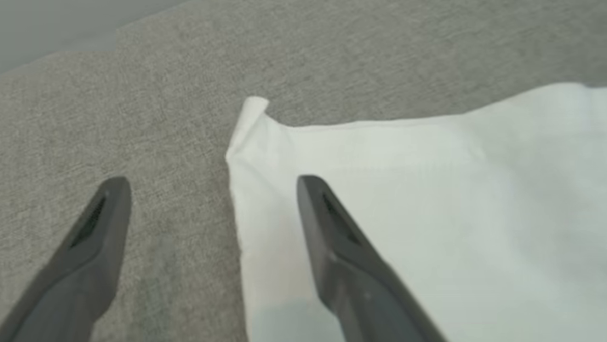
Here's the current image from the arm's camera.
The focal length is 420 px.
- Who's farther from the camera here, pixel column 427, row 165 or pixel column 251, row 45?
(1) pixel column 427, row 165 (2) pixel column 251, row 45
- (2)
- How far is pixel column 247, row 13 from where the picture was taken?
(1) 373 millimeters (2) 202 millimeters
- (2)
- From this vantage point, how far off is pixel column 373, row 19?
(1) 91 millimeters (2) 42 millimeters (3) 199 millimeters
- (3)
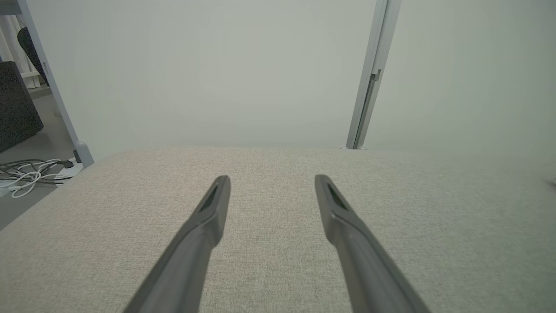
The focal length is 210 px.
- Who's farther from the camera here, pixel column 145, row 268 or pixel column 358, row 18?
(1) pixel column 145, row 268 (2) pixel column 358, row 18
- (2)
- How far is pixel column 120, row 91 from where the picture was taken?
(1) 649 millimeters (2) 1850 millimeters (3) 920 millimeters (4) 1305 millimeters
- (1)
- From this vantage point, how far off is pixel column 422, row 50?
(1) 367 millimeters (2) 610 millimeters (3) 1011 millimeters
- (2)
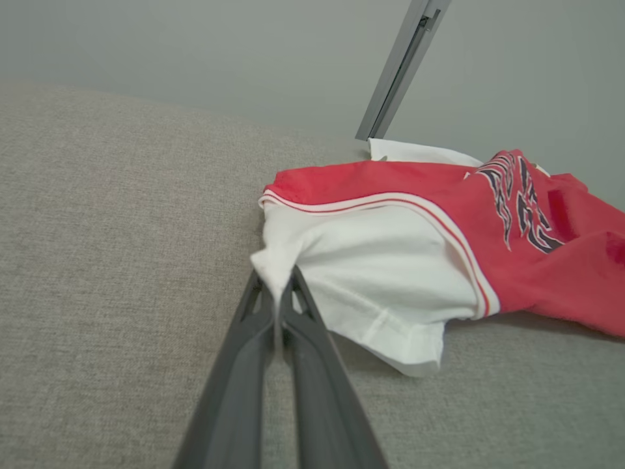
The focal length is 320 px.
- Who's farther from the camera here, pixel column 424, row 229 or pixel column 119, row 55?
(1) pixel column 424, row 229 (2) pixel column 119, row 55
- (2)
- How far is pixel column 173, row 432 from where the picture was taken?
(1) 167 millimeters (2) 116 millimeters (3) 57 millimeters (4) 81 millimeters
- (2)
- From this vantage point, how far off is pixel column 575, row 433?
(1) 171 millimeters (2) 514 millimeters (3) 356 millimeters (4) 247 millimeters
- (1)
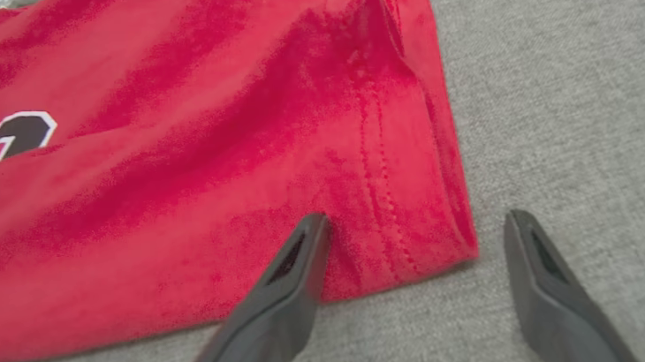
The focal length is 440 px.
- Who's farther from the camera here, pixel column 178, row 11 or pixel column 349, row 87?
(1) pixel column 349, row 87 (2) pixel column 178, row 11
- (2)
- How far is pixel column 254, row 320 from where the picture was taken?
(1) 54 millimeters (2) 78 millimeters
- (2)
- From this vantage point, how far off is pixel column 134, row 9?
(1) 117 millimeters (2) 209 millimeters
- (2)
